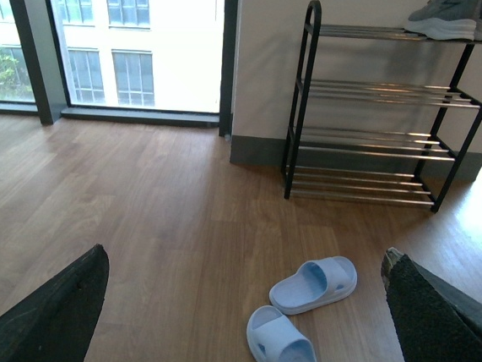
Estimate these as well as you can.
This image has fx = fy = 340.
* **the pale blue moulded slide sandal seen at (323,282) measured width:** 3.7 inches
